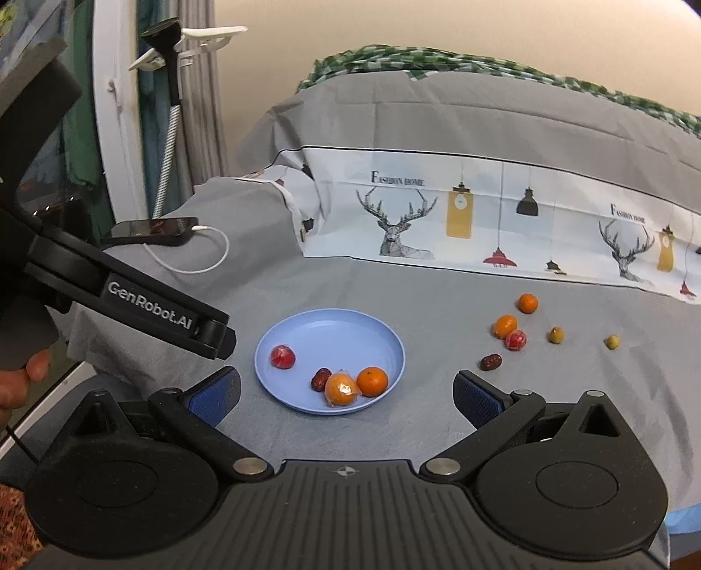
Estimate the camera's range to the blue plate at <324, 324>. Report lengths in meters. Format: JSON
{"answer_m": 0.502}

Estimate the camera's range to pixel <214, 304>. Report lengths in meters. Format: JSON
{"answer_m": 0.473}

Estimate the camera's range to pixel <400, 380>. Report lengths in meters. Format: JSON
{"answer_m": 0.417}

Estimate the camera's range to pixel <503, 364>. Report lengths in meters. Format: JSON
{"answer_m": 0.429}

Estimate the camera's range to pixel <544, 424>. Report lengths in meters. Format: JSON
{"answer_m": 0.075}

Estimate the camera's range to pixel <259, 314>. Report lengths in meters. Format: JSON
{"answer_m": 0.528}

